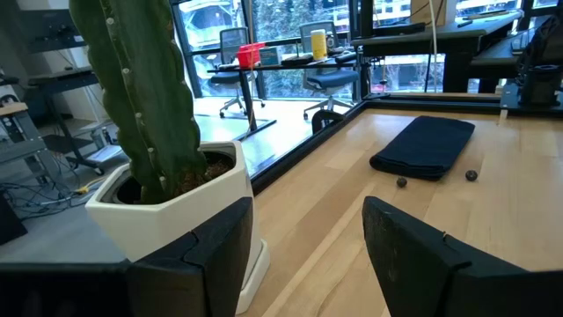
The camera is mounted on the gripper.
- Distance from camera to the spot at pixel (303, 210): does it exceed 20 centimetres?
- Yes
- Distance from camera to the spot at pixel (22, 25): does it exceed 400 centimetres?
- No
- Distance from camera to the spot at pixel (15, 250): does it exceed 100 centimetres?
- Yes
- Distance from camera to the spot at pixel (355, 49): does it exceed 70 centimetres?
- Yes
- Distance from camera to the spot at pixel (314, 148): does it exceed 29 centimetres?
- Yes
